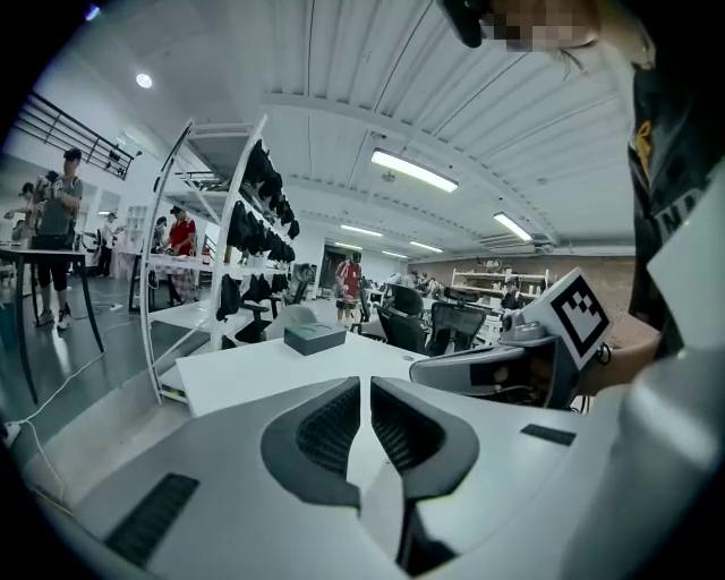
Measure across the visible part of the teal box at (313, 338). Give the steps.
True size ≈ 28.0 cm
Edge pixels: (283, 341), (345, 335)
Size in the image = √((345 - 283)² + (341 - 335)²) = 62 px
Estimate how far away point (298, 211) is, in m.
4.522
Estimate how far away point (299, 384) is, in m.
0.444
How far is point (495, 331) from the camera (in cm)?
259.9
